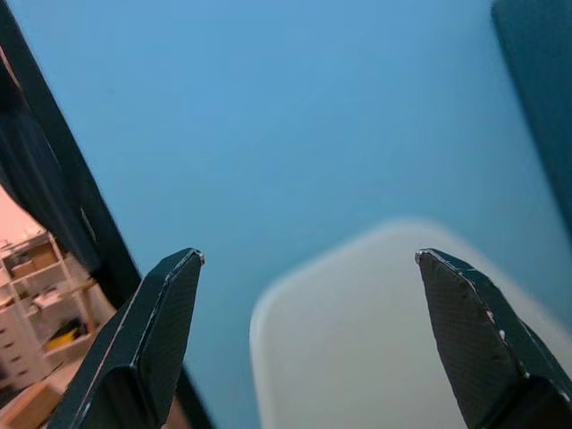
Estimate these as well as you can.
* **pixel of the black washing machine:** no black washing machine in this image
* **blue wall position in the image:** (287, 115)
